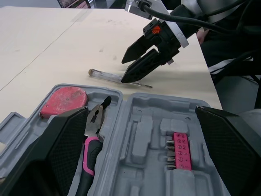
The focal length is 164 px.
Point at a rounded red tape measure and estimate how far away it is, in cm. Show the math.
Pixel: (63, 100)
Endpoints: (42, 107), (85, 92)
Size in pixels = sqrt((85 - 42)**2 + (107 - 92)**2) = 46 px
True size ~ 6.5 cm
Distance = focal length * true size / size in pixels = 164 * 6.5 / 46 = 23.2 cm
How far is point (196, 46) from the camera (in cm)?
38.4
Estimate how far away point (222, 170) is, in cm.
7.6
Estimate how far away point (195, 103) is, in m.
0.236
